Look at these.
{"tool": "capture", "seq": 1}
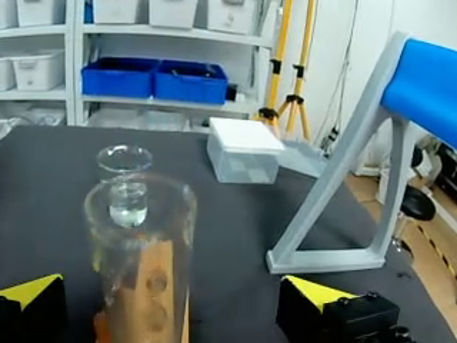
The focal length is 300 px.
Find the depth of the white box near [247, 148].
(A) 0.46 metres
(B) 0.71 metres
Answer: A
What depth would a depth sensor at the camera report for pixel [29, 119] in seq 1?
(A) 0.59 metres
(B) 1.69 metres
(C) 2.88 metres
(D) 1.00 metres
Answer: B
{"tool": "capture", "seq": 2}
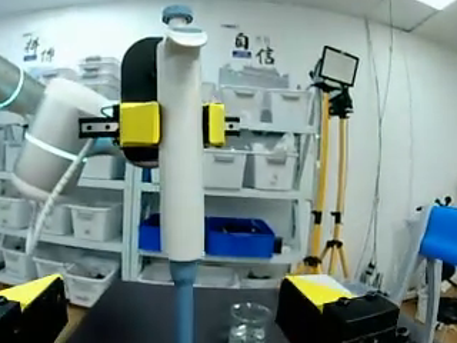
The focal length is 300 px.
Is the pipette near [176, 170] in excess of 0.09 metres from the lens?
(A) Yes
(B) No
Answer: A
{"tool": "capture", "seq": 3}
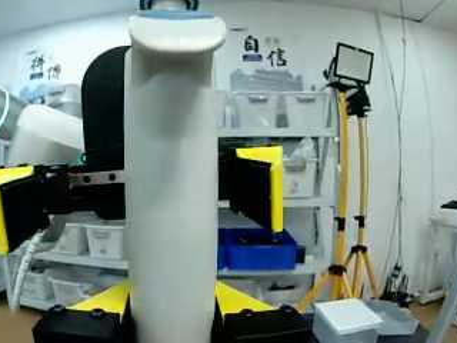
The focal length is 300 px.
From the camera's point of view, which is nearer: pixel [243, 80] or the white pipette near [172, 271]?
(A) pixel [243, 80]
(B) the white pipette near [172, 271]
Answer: B
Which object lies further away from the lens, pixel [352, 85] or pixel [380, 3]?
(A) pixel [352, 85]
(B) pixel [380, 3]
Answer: B
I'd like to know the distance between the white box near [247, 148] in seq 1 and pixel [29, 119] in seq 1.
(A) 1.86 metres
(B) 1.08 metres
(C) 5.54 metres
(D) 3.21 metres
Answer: A
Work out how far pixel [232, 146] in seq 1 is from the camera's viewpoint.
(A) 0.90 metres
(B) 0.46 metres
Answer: B
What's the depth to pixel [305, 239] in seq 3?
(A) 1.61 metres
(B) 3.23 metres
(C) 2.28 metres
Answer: C
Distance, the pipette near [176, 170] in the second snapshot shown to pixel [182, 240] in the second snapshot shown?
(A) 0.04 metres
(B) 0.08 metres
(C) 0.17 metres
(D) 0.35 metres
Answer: A
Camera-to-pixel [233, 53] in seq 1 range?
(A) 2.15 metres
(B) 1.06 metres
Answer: A
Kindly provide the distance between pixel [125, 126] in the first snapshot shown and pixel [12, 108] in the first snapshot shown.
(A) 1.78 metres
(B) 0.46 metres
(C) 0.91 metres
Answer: C
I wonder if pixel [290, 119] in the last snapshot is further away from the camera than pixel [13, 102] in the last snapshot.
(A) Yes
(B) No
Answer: A
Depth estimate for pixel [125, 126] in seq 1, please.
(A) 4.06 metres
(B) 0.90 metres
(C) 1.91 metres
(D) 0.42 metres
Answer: C
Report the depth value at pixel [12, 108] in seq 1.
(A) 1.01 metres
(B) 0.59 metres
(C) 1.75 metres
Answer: C
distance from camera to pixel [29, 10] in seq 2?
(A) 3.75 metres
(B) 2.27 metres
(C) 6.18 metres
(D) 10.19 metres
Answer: B
